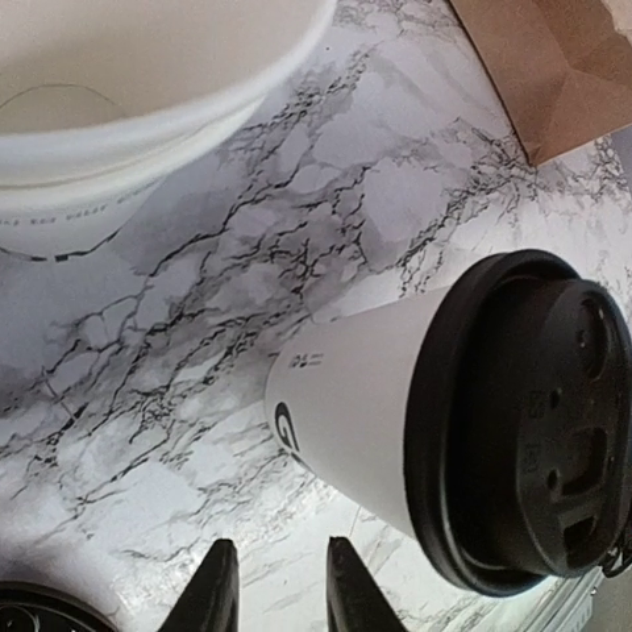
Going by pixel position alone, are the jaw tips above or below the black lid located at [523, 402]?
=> below
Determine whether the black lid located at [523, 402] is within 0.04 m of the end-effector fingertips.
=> no
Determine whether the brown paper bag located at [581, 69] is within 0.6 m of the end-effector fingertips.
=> yes
